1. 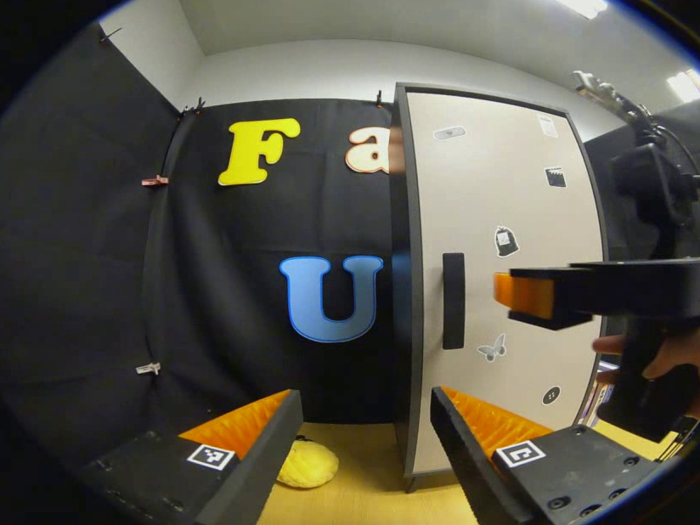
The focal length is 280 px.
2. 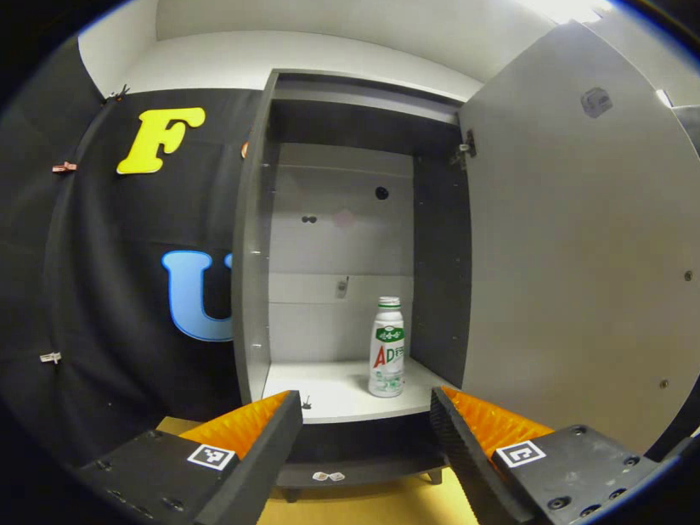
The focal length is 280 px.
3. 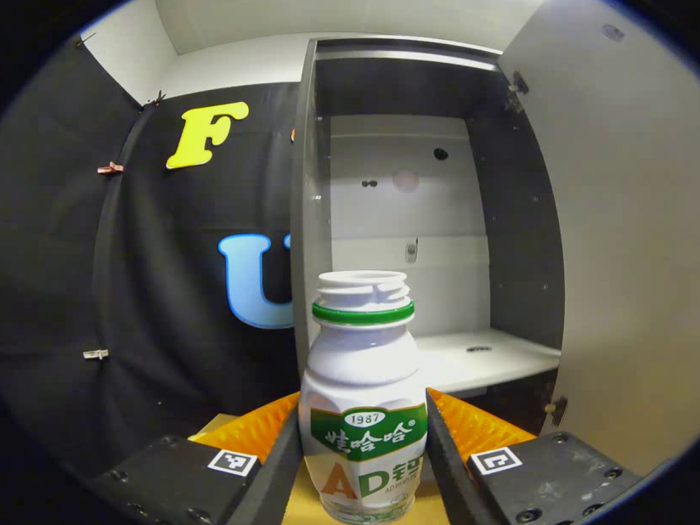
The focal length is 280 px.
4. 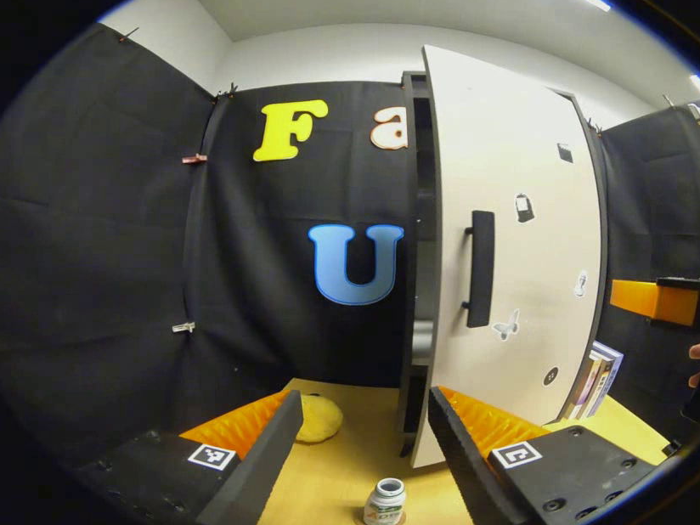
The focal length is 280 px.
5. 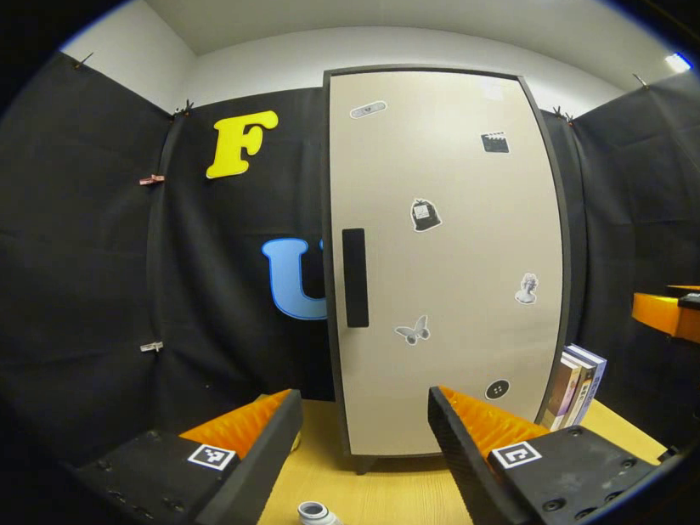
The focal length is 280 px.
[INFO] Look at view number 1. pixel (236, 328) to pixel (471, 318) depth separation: 439 mm
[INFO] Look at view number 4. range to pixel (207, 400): 906 mm
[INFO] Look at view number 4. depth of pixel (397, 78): 928 mm
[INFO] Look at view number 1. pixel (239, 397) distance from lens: 790 mm
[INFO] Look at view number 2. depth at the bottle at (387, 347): 439 mm
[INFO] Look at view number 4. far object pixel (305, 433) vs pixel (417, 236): pixel (305, 433)
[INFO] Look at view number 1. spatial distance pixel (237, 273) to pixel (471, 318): 719 mm
